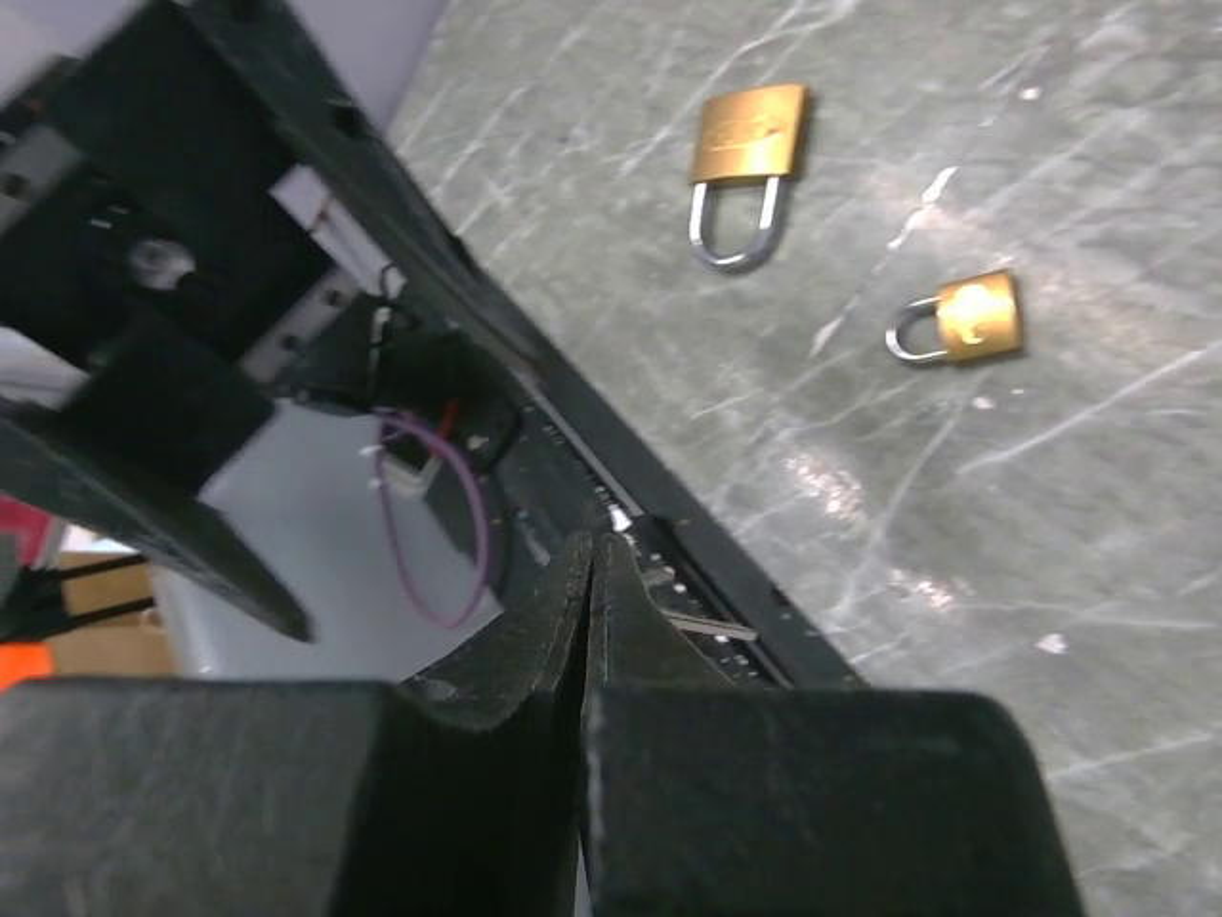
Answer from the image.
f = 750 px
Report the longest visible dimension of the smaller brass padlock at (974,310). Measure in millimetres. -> 60 millimetres
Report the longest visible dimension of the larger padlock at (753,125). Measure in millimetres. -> 101 millimetres
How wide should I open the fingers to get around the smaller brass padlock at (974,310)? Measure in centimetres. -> 3.5 centimetres
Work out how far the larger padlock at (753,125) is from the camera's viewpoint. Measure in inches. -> 16.4 inches
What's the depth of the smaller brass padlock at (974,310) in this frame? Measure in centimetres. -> 33.3 centimetres
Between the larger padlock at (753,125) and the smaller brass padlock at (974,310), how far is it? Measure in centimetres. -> 16.8 centimetres
